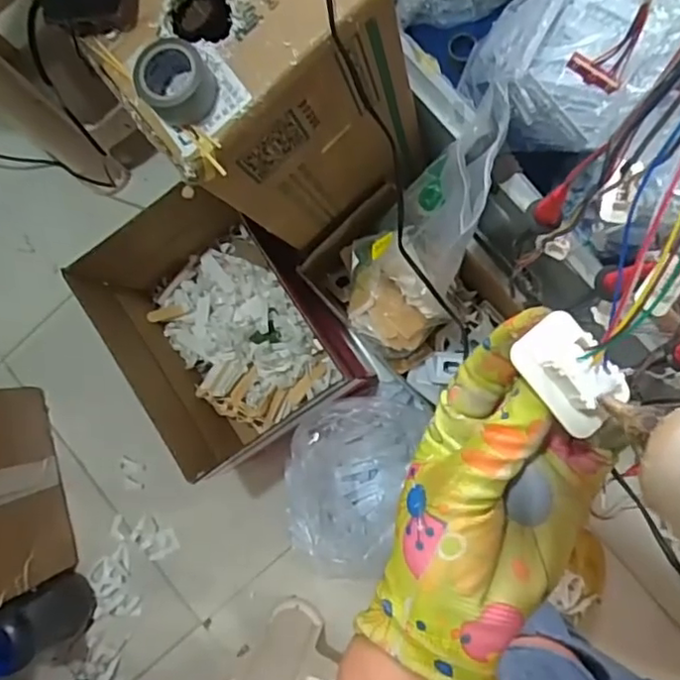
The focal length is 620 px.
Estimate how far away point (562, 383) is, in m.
0.21
